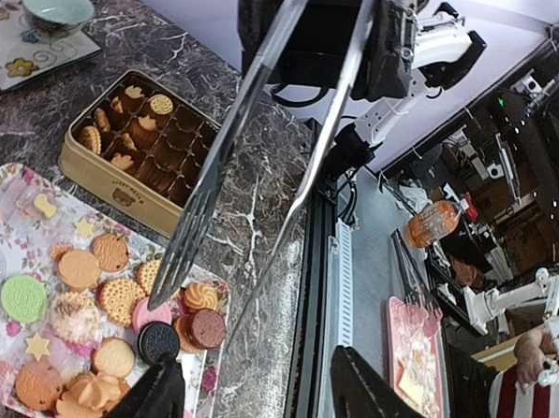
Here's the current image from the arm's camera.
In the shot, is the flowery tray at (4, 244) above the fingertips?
Yes.
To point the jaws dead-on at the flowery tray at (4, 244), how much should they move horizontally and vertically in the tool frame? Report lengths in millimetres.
To center the flowery tray at (4, 244) on the tool axis, the gripper moves 234 millimetres to the left and 52 millimetres down.
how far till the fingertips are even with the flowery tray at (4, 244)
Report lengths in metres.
0.134 metres or so.
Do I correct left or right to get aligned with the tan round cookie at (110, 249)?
It's left for the tan round cookie at (110, 249).
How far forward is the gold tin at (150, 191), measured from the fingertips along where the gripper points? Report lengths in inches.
9.2 inches ahead.
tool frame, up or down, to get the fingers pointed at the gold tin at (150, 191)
To aim directly at the gold tin at (150, 191), the end effector must shift, in its own frame, down.
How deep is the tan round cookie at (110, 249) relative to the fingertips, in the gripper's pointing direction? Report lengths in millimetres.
194 millimetres more.
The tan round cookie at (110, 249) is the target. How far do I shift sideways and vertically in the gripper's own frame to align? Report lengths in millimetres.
Shift 147 millimetres to the left and 88 millimetres down.
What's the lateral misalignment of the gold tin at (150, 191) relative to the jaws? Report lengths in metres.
Approximately 0.108 metres to the left.
